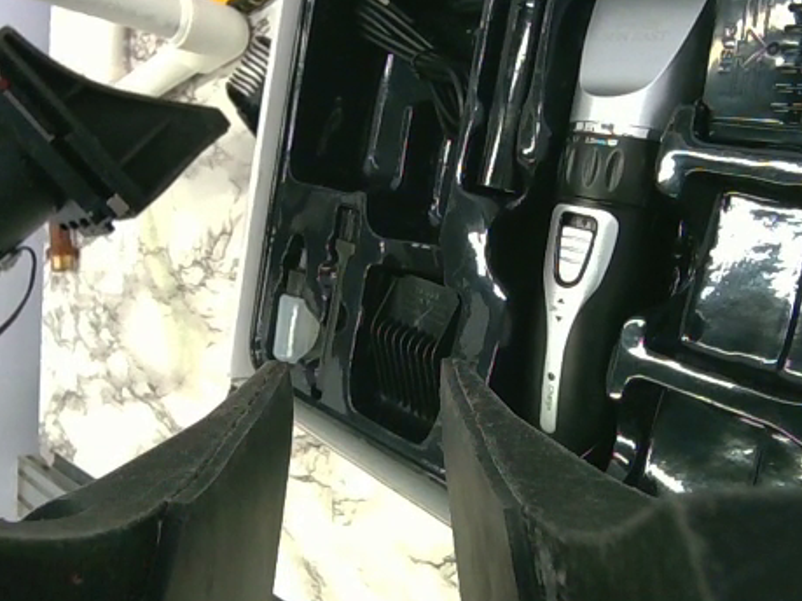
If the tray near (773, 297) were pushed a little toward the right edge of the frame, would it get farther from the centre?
yes
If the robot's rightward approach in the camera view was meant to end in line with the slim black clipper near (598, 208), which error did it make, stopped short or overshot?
stopped short
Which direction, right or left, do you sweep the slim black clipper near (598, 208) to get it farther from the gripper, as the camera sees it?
right
